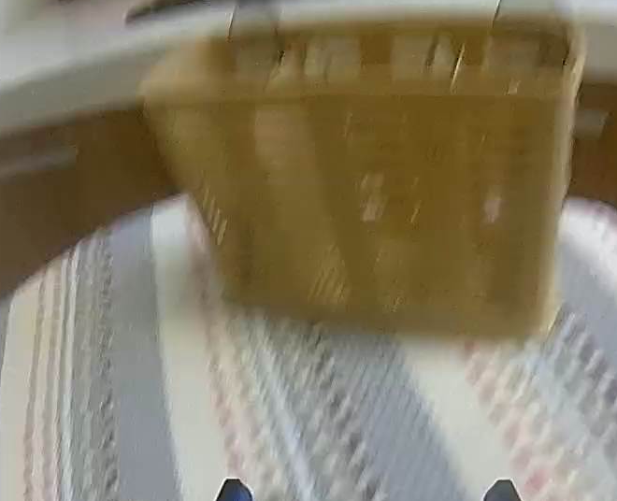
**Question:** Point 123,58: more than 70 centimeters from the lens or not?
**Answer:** No.

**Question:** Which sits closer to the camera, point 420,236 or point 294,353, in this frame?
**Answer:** point 420,236

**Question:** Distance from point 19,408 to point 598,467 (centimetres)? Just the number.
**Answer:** 32.9

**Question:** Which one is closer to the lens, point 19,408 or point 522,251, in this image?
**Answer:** point 522,251

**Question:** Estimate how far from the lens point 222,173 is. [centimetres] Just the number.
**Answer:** 26.6

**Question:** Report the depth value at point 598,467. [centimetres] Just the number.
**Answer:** 21.3

